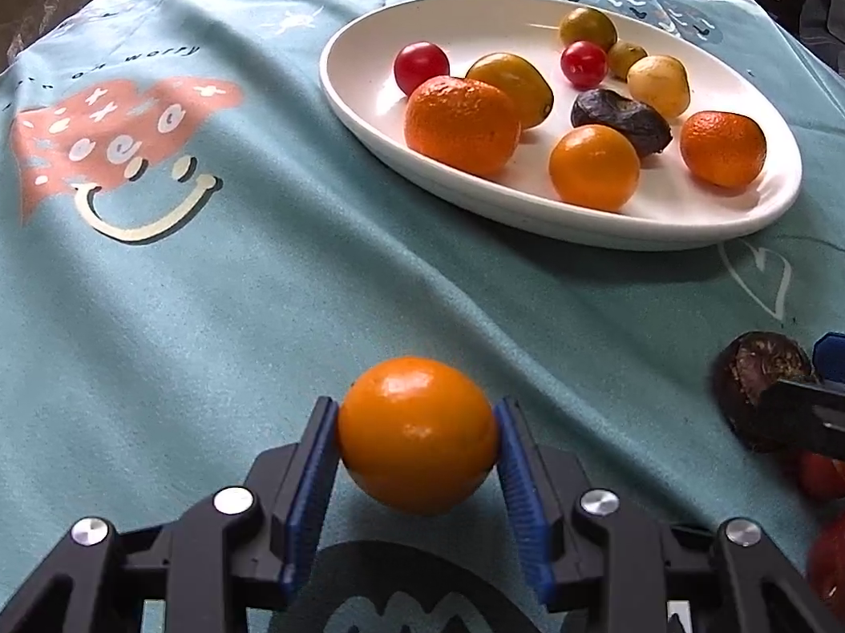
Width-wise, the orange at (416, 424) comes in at 0.037 m.
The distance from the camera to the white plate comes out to 0.246 m.
